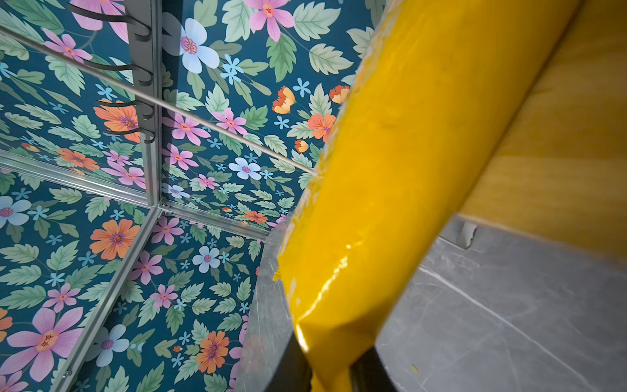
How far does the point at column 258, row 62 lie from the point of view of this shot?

It's roughly 14.7 in from the lens.

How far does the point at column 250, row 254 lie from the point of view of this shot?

It's roughly 35.0 in from the lens.

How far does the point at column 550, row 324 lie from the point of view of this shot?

It's roughly 6.0 in from the lens.

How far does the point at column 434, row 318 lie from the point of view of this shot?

It's roughly 8.7 in from the lens.

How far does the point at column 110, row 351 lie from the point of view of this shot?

It's roughly 23.3 in from the lens.

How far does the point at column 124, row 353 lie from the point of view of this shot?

It's roughly 23.7 in from the lens.

